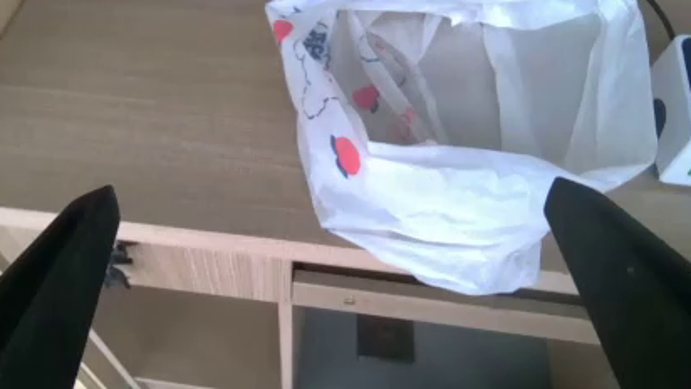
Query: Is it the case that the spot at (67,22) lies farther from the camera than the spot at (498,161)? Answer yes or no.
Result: yes
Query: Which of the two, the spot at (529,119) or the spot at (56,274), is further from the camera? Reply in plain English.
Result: Looking at the spot at (529,119) and the spot at (56,274), the one further back is the spot at (529,119).
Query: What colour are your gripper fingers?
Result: Black
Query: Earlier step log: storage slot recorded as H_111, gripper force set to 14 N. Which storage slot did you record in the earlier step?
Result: H_111
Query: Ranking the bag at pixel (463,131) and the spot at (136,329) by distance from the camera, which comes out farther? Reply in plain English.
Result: Between the bag at pixel (463,131) and the spot at (136,329), the greater distance from the camera belongs to the spot at (136,329).
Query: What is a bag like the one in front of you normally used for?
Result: It is normally used for holding or carrying things.
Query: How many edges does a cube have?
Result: 12 edges
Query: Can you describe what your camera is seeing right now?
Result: I'm looking down at a wooden surface with an open, thin white bag near its front edge, printed with some coloured designs. Below the surface are open compartments, and part of a white object shows at the right edge. Two dark gripper fingers come in from the left and right sides of the view.
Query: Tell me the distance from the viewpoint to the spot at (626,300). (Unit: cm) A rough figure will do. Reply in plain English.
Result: The distance between the lens and the spot at (626,300) is 10cm.
